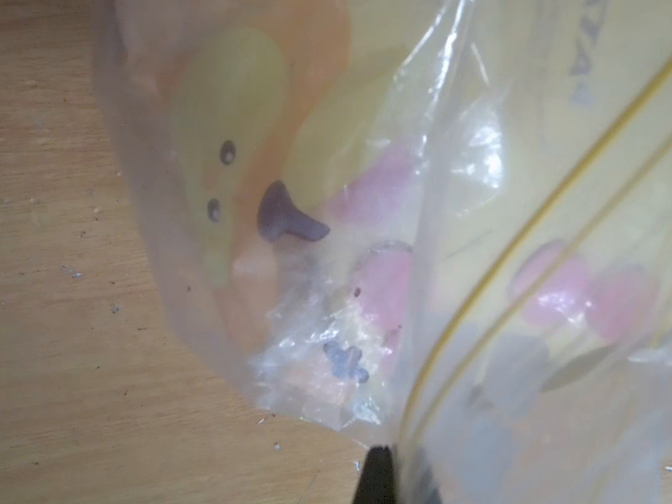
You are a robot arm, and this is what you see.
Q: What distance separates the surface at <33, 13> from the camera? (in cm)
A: 15.8 centimetres
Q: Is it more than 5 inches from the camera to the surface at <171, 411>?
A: yep
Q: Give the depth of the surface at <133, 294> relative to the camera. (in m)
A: 0.206 metres
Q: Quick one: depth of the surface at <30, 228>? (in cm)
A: 19.1 centimetres
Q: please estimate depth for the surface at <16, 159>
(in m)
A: 0.179 metres
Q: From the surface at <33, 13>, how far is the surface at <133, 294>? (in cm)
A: 11.0 centimetres
